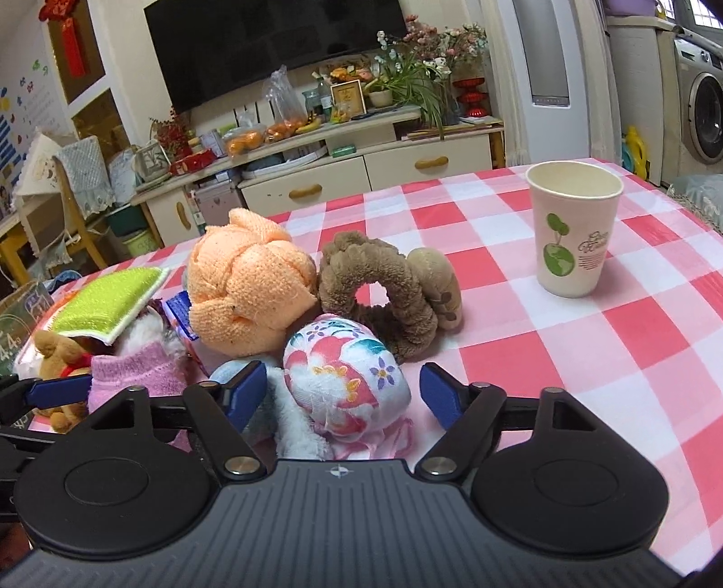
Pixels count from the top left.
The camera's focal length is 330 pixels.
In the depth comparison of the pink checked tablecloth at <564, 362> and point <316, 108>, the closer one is the pink checked tablecloth at <564, 362>.
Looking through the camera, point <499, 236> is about 26.0cm away.
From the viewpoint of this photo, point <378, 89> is 127.3cm away.
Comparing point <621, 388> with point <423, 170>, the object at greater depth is point <423, 170>.
